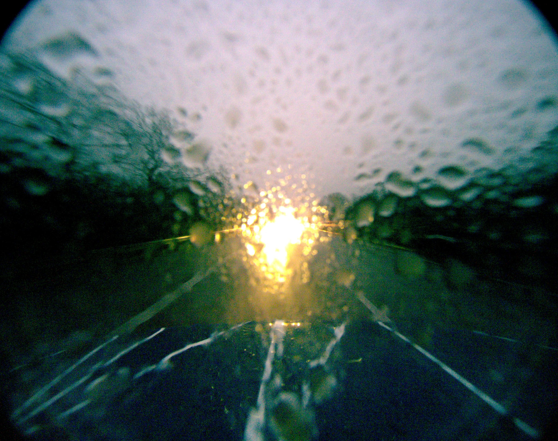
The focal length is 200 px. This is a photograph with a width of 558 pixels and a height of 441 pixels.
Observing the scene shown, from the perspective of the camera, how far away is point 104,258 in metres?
7.30

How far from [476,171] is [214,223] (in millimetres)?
74587

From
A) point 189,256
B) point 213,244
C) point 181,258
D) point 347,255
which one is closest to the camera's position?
point 347,255

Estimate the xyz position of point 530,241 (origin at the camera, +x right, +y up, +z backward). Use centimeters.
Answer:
(693, -51, -541)

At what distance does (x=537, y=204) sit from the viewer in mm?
35507

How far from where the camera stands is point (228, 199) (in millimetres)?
72412

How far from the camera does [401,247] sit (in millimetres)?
9848

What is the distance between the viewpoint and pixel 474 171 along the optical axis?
58.0 m

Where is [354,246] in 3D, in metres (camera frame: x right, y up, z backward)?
(4.49, -1.40, -11.85)

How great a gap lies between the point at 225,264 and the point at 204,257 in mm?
2166

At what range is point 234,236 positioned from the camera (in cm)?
2355

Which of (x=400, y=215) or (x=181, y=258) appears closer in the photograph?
(x=181, y=258)

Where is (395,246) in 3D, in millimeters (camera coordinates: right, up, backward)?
(6159, -1273, -10434)

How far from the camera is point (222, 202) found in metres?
65.9

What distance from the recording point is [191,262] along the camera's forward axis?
856 cm

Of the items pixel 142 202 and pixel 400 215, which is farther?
pixel 400 215

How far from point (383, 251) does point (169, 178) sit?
142 feet

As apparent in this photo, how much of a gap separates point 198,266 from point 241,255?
2.59 m

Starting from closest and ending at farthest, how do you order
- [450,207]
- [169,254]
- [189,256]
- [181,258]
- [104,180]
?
[181,258] → [189,256] → [169,254] → [104,180] → [450,207]

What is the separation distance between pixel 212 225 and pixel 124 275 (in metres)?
22.5

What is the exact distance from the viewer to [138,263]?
8751 mm

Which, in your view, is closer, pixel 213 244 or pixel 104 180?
pixel 213 244

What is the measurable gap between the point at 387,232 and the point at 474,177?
2733 inches
